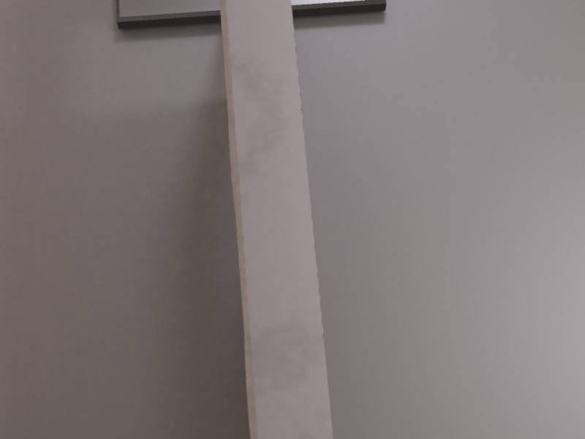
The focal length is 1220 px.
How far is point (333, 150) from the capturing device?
69.7 centimetres

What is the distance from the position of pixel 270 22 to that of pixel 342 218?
0.593 feet

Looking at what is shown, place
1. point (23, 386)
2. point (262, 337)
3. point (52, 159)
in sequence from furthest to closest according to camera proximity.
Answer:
point (52, 159), point (23, 386), point (262, 337)

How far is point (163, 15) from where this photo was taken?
0.716 meters

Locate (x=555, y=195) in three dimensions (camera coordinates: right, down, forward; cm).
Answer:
(14.9, -1.3, 68.7)

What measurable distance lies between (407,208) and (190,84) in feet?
0.483

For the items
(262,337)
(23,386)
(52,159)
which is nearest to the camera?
(262,337)

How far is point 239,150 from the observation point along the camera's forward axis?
19.84 inches

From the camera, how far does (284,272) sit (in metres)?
0.482

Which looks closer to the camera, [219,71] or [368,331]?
[368,331]

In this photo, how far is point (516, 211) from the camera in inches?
26.89

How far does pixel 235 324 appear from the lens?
2.156 feet

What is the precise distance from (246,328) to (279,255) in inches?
1.80

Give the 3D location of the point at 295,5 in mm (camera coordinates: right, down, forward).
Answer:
(2, -127, 719)

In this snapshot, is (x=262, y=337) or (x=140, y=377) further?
(x=140, y=377)

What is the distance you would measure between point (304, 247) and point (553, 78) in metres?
0.287

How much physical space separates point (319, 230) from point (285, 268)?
0.196 metres

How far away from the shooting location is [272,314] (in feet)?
1.563

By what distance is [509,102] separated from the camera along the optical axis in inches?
27.91

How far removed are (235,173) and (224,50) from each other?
7.4cm

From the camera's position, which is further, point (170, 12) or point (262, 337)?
point (170, 12)

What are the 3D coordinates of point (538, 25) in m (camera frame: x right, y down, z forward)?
(0.147, -0.116, 0.728)

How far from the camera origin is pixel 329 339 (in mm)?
654
